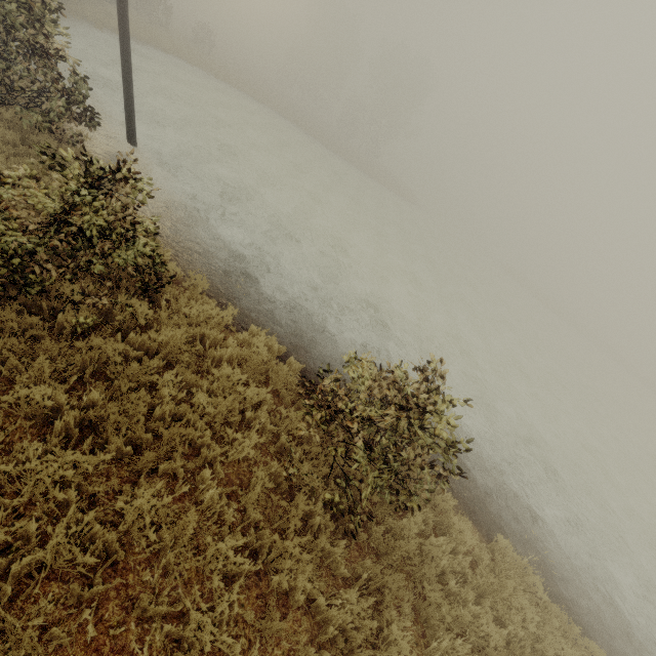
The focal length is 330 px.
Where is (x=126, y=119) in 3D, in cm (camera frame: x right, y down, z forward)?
(-612, -634, 997)

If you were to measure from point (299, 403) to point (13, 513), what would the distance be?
385 cm

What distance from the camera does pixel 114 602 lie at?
3164 mm

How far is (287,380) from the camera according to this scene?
6680mm

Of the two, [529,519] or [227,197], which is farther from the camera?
[227,197]

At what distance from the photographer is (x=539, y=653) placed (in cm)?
510

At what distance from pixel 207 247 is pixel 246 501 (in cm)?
652

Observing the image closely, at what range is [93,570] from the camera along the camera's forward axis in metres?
3.24

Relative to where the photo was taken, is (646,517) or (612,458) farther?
(612,458)

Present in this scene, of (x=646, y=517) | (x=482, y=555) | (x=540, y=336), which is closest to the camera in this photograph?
(x=482, y=555)

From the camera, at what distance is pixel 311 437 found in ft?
18.5

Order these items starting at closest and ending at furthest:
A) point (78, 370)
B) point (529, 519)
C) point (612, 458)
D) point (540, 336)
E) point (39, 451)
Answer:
point (39, 451), point (78, 370), point (529, 519), point (612, 458), point (540, 336)

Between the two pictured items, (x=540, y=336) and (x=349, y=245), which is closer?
(x=349, y=245)

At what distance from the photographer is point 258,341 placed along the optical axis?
6262mm

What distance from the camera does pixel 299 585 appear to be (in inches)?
152

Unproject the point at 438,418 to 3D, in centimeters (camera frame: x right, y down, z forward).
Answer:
(144, 119, 429)

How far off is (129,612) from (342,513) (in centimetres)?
263

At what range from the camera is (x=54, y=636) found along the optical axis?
9.05 feet

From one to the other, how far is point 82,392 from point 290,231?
10.3m

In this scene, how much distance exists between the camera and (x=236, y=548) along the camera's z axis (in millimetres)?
4051

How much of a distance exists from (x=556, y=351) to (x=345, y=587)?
32.4 meters

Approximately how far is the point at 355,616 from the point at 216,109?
2613cm
